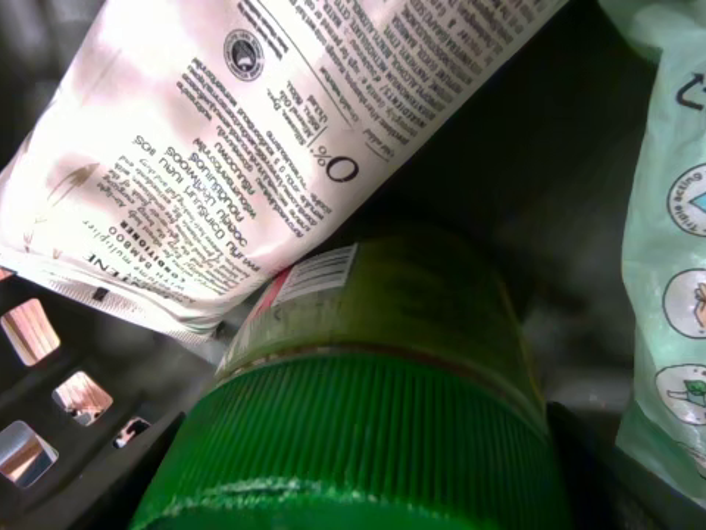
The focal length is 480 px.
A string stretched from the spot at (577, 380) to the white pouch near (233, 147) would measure 111 millimeters.
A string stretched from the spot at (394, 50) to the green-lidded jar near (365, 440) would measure 55 millimeters.
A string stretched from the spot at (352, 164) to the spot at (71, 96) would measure 59 millimeters.
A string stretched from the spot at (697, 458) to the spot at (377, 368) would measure 70 millimeters.
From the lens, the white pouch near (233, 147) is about 91 millimeters away.
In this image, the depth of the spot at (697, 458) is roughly 91 millimeters.
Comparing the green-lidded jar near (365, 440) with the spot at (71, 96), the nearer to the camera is the green-lidded jar near (365, 440).
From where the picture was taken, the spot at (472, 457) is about 64 millimeters away.
